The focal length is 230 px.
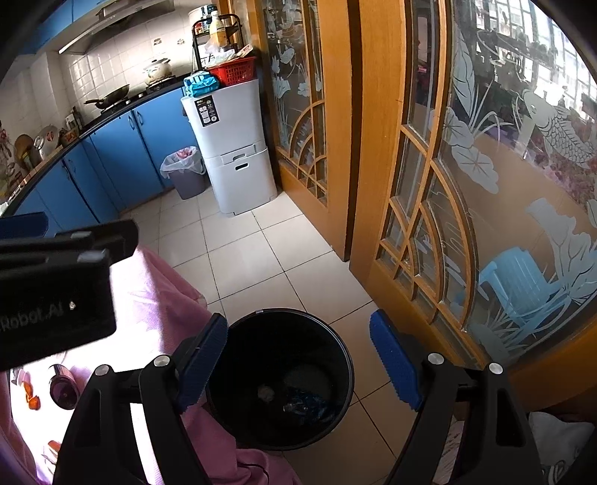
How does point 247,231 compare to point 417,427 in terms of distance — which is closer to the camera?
point 417,427

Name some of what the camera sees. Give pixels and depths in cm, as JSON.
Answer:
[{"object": "blue wrapper", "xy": [310, 405], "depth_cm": 41.2}, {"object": "black bin", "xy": [280, 377], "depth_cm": 46.0}]

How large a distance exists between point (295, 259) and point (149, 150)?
4.212ft

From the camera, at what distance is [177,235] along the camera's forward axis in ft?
3.886

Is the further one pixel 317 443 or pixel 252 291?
pixel 252 291

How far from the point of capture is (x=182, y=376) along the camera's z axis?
0.209 feet

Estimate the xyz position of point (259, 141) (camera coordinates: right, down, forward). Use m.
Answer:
(-0.192, -0.554, 1.009)

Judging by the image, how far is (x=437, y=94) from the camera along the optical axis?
0.857ft

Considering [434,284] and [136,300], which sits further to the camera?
[434,284]

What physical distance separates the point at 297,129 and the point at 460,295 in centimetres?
80.7

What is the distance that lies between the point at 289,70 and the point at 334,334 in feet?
2.885

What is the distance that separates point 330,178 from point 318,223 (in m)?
0.311

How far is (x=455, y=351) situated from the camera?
461 mm

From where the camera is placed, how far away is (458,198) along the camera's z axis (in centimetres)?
34.0

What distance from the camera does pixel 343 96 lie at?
47.7cm

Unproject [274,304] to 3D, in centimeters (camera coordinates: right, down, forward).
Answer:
(-9.3, 19.0, 86.0)

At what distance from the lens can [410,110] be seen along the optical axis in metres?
0.347

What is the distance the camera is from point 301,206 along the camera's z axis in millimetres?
1140
